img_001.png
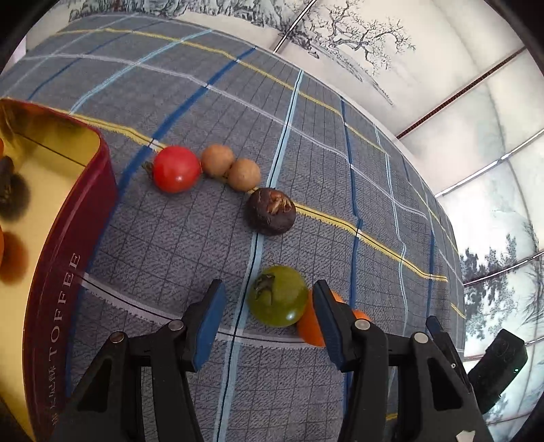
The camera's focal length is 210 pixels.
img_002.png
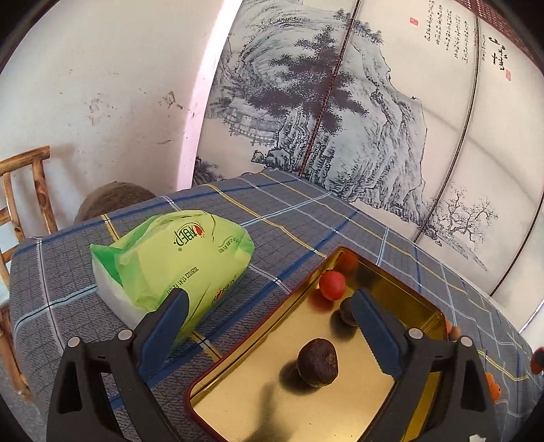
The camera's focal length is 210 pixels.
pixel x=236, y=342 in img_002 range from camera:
15.7 centimeters
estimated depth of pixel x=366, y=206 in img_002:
68.0 centimeters
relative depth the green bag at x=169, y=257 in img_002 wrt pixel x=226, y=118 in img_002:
-62.5 centimeters
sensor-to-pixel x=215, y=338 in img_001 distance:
11.9 centimeters
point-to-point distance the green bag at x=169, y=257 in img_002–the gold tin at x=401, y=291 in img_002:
25.5 centimeters
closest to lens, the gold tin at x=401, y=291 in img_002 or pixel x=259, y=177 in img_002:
the gold tin at x=401, y=291 in img_002
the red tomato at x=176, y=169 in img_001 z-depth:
12.3 centimeters
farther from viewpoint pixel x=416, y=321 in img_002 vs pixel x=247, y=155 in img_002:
pixel x=247, y=155 in img_002
